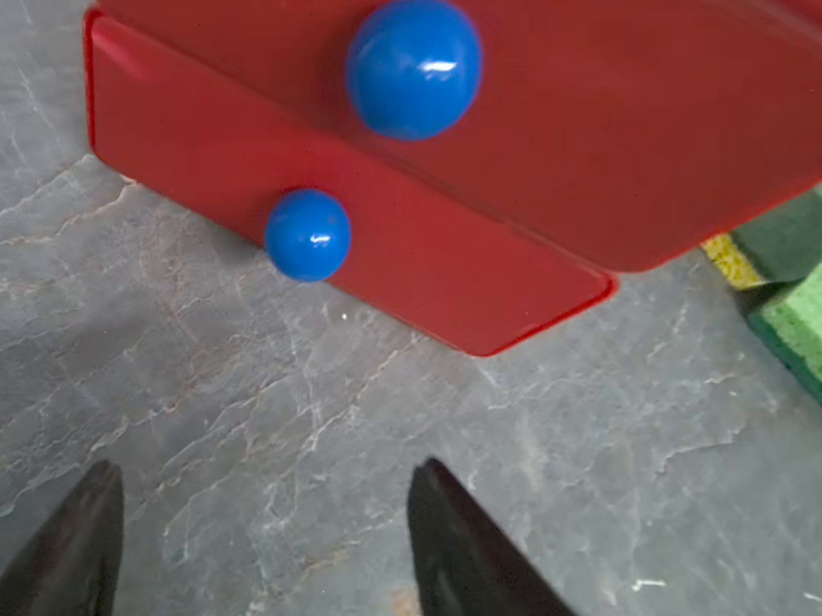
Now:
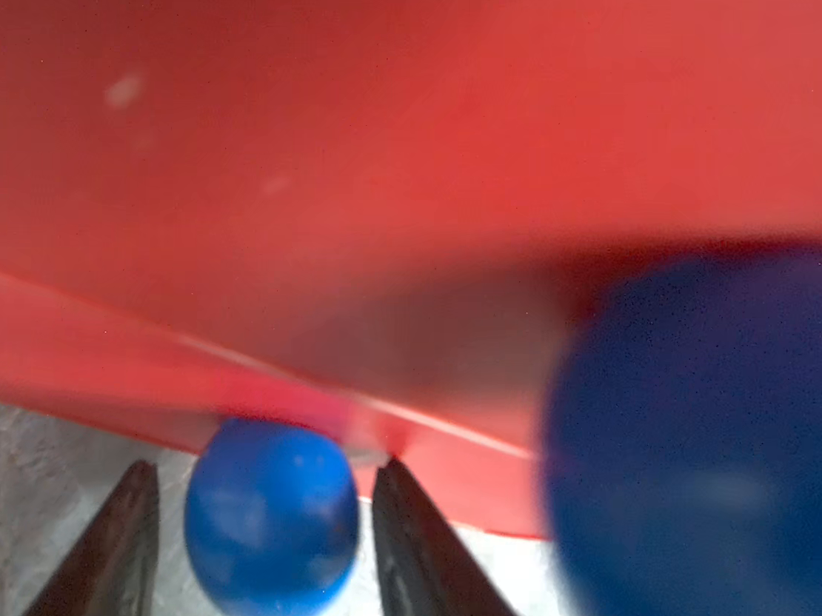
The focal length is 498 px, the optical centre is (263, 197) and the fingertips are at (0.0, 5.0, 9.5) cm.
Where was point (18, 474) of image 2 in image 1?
[186, 238]
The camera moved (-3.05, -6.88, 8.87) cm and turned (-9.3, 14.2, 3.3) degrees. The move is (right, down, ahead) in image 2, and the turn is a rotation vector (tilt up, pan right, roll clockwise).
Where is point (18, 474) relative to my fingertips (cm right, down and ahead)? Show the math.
Same point in image 1: (186, 238)
Lens distortion: small
Corrected for the turn = (186, 238) rotated by (9.3, -14.2, -3.3) degrees = (52, 165)
Parallax in y = 165 - 474 = -309 px
Pixels from centre = 165 - 197 = -32 px
Depth = (focal length * move down - pixels from centre * move ahead) / parallax = (498 * (-6.88) - (-32) * 8.87) / (-309) = (-3426.24 - (-283.84)) / (-309) = -3142.4 / (-309) = 10.2 cm
Right of the camera ~ -5.0 cm
Down from the camera ~ 5.3 cm
From the fingertips = (right, down, depth) - fingertips = (-5.0, 5.3, 10.2) - (0.0, 5.0, 9.5) = (-5.0, 0.3, 0.7) cm
Between the fingers? no
